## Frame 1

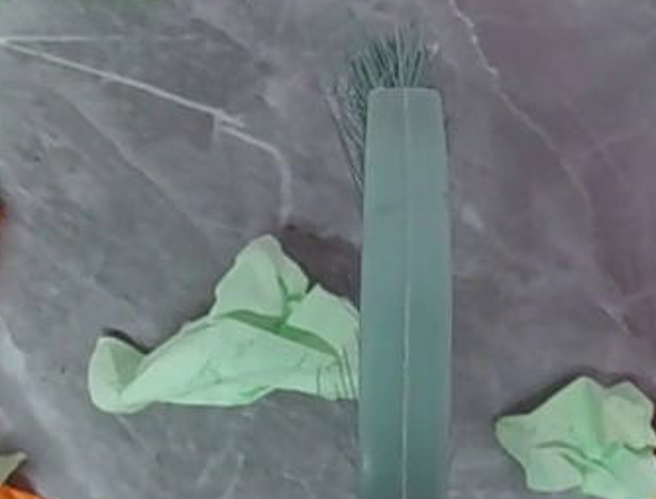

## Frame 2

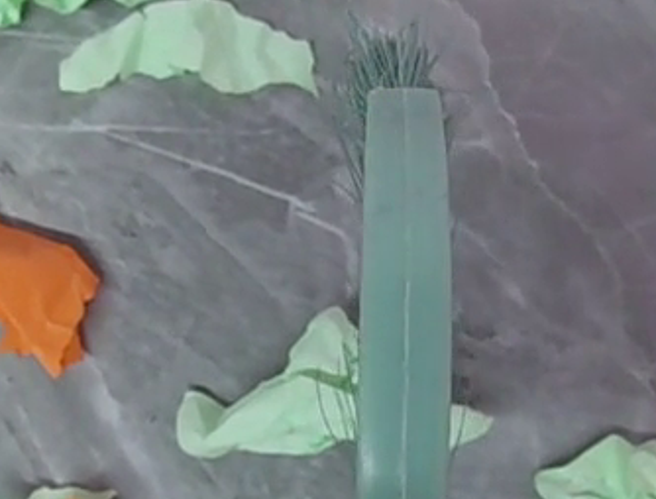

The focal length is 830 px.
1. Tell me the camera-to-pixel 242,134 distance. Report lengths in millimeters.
Around 306 mm
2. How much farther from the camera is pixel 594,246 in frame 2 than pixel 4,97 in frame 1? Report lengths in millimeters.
59 mm
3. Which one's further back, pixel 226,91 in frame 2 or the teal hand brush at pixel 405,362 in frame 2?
Pixel 226,91 in frame 2
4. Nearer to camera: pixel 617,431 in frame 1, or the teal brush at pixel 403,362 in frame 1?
The teal brush at pixel 403,362 in frame 1
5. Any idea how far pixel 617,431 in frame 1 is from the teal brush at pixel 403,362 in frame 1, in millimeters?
Around 190 mm
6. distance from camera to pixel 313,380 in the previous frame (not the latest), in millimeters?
Around 234 mm
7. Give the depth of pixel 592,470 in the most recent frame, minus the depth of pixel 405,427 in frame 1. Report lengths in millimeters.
199 mm
